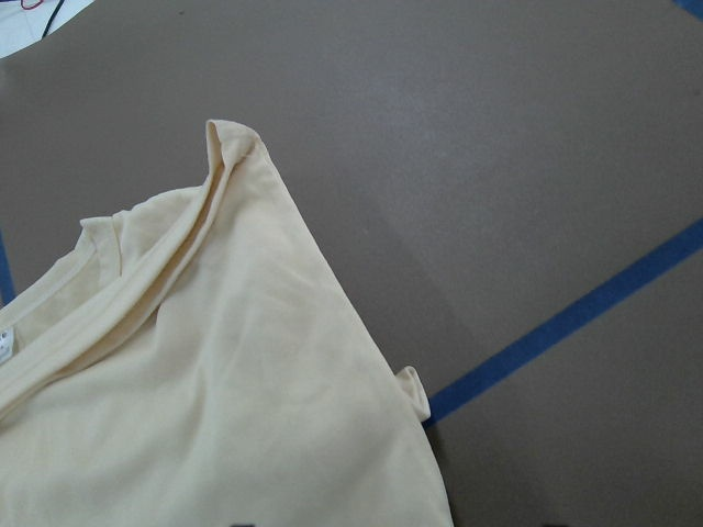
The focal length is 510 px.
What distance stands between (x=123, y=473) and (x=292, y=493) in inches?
3.88

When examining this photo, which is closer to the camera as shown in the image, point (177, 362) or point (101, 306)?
point (177, 362)

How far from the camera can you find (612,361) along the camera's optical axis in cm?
20.1

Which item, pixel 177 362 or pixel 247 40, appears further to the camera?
pixel 247 40

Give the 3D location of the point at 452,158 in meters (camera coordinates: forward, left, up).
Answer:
(0.255, -0.050, 0.052)

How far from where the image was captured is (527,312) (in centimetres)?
21.7

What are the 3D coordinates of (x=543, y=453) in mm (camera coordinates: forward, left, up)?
(197, -74, -74)

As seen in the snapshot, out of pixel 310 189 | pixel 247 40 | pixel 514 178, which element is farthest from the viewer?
pixel 247 40

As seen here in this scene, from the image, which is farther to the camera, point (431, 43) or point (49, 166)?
point (49, 166)

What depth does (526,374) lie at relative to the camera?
0.684 feet

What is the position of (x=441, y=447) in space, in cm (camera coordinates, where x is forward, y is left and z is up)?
(20.9, -3.6, -7.6)

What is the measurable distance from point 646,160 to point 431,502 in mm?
172

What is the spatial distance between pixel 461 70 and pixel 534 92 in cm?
4.1

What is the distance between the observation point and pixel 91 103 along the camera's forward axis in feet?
1.176

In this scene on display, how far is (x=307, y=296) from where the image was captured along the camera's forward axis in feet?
0.726

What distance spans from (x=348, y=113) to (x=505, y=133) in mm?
87

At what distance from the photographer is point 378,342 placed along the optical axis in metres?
0.233

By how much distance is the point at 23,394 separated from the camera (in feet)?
0.924

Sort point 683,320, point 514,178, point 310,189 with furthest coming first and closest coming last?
point 310,189 > point 514,178 > point 683,320

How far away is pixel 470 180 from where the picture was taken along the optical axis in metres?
0.247

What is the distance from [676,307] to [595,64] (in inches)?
4.95

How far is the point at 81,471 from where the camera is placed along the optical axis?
0.819ft

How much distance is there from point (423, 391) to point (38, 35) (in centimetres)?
64.7
